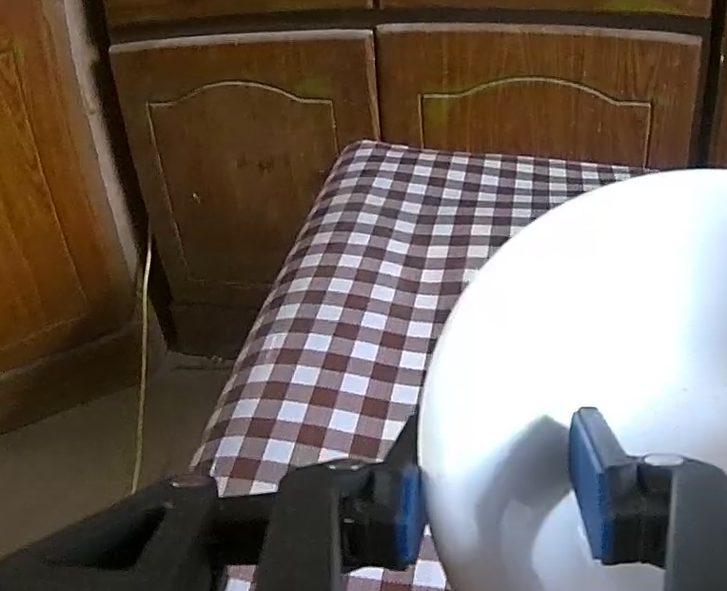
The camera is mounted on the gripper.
(1) Estimate how far from the lens point [129, 527] is.
[a] 89 mm [b] 187 mm
Solution: a
(2) If you measured from the camera, would point [663, 498] or point [463, 265] be closer?
[a] point [663, 498] [b] point [463, 265]
Solution: a
(3) In terms of distance to the camera, which is greater: point [79, 284] or point [593, 139]?
[a] point [79, 284] [b] point [593, 139]
Solution: a
(4) Find the depth of point [264, 260].
[a] 563 mm [b] 321 mm [c] 183 mm [d] 987 mm
Solution: d
(5) How far off is point [186, 204] from whoever took this picture?
[a] 501 mm [b] 259 mm [c] 969 mm [d] 1876 mm
Solution: c
